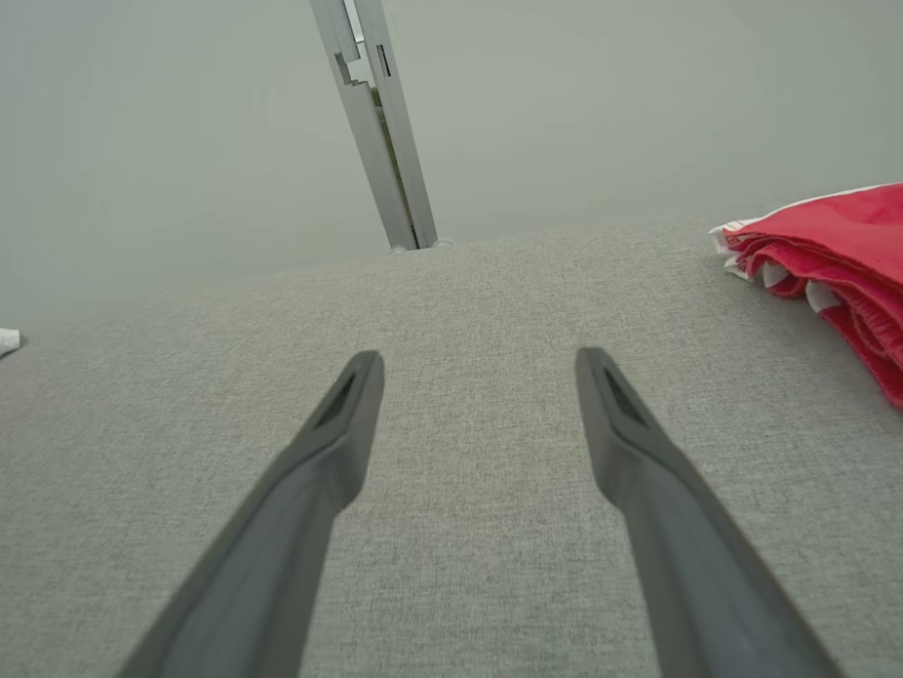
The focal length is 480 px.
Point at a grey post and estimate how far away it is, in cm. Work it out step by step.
Position in the image: (367, 111)
Edges: (346, 117), (404, 100)
Apparent size = sqrt((404 - 346)^2 + (117 - 100)^2) = 60 px
True size ≈ 8.0 cm
Distance from the camera = focal length * true size / apparent size = 480 * 8.0 / 60 = 64.0 cm
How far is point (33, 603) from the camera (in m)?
0.193
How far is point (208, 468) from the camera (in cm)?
23.3
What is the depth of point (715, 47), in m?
0.545
